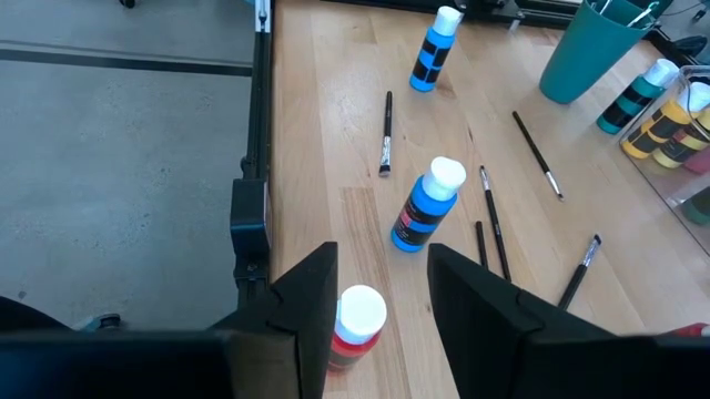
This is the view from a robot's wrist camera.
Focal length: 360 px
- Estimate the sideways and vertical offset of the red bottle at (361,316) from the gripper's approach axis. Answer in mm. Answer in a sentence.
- Aligning the claw with the red bottle at (361,316) in the gripper's frame takes 7 millimetres left and 68 millimetres down.
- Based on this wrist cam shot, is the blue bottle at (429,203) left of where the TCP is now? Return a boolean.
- False
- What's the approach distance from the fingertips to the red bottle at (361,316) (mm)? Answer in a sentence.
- Along where the gripper points, the separation between its tips and the red bottle at (361,316) is 57 millimetres.
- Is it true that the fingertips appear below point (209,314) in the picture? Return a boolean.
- False.
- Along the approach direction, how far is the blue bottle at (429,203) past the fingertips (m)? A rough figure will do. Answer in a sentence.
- Measured along the approach axis, the fingertips are short of the blue bottle at (429,203) by 0.16 metres.
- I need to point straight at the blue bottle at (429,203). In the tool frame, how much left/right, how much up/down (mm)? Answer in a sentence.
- Aligning the claw with the blue bottle at (429,203) in the gripper frame takes 47 millimetres right and 45 millimetres down.
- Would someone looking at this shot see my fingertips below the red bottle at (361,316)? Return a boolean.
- False.
